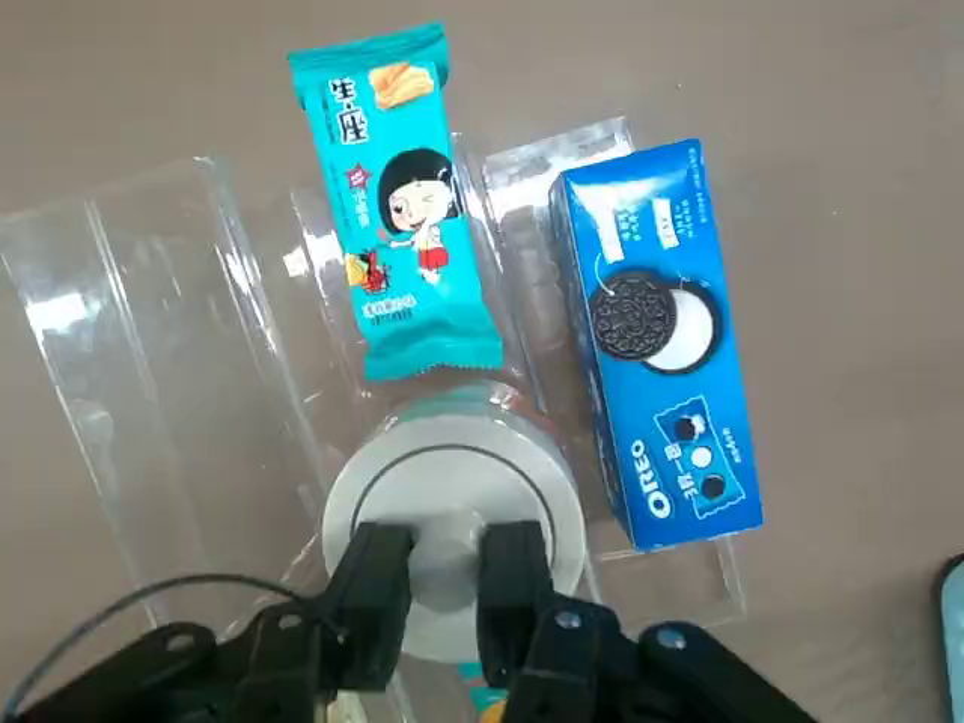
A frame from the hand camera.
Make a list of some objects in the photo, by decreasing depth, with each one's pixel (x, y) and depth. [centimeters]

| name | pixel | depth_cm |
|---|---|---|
| clear plastic tray | [202, 351] | 33.9 |
| blue Oreo box | [645, 279] | 25.0 |
| light blue object | [482, 698] | 23.3 |
| teal snack packet | [374, 107] | 20.2 |

